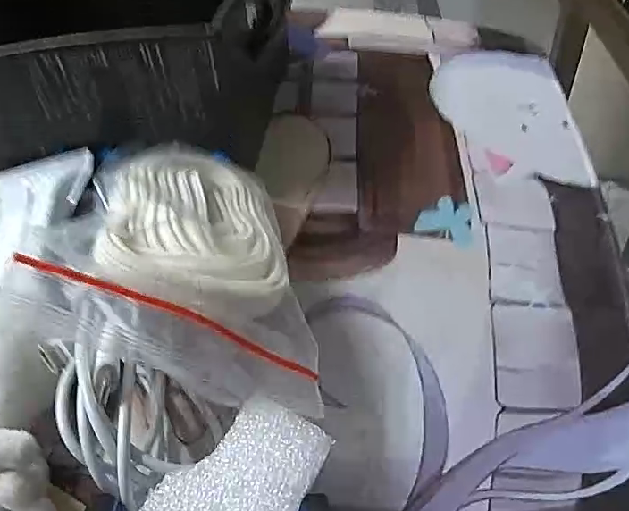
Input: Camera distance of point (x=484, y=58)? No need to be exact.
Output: 29 cm.
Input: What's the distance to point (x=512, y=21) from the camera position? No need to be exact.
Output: 126 cm.
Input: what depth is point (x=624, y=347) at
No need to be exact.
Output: 17 cm.
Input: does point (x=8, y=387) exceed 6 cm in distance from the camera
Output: Yes.
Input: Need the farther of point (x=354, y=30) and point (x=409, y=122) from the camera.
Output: Point (x=354, y=30).
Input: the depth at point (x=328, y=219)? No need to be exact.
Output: 21 cm.
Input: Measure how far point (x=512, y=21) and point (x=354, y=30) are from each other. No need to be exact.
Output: 118 cm.
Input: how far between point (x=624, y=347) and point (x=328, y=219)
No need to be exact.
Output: 12 cm.
